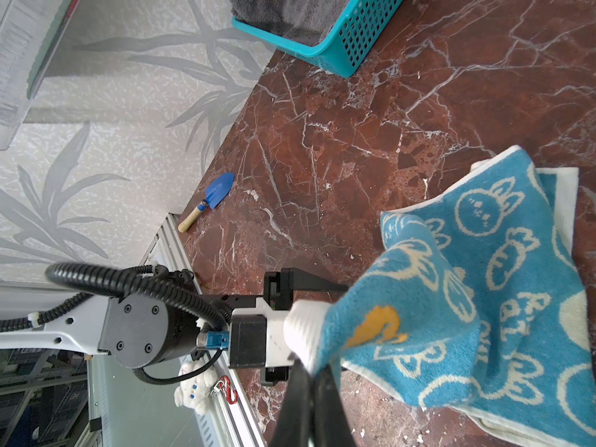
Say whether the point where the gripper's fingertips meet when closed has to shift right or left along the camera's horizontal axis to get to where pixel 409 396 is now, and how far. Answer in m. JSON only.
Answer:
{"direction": "right", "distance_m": 0.106}

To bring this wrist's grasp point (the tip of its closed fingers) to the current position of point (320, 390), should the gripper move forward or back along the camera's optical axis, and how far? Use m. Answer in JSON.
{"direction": "back", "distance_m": 0.019}

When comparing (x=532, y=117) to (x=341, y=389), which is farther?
(x=341, y=389)

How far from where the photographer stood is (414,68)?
375mm

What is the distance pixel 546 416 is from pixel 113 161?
836 mm

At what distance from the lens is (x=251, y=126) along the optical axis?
0.611 meters

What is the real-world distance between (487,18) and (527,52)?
0.078 m

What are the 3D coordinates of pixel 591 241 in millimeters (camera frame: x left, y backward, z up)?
(-271, -221, -15)

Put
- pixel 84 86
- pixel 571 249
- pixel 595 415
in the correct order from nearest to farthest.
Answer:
1. pixel 595 415
2. pixel 571 249
3. pixel 84 86

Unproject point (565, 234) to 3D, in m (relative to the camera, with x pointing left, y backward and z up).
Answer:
(-0.257, -0.231, -0.010)

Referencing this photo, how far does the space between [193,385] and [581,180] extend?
0.598m

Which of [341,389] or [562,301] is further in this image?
[341,389]

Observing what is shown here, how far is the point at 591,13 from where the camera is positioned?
259mm

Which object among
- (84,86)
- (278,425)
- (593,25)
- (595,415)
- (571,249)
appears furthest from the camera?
(84,86)

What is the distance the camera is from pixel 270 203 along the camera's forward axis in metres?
0.505

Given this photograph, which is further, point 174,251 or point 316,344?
point 174,251

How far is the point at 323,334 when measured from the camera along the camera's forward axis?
0.083 m

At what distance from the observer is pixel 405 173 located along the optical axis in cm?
34.6

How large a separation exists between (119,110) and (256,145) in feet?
1.026

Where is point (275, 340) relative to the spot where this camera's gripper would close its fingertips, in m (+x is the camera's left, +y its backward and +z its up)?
(0.018, -0.078, -0.024)

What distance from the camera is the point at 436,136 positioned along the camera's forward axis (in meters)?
0.332

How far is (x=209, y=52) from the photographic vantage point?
61.4 centimetres

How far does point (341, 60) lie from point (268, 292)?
14.06 inches

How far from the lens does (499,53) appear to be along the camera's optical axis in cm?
30.7

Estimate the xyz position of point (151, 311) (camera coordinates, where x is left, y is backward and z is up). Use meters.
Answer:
(0.119, -0.211, -0.067)

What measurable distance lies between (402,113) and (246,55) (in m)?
0.479

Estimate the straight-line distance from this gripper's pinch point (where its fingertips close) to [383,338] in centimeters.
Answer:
3.4
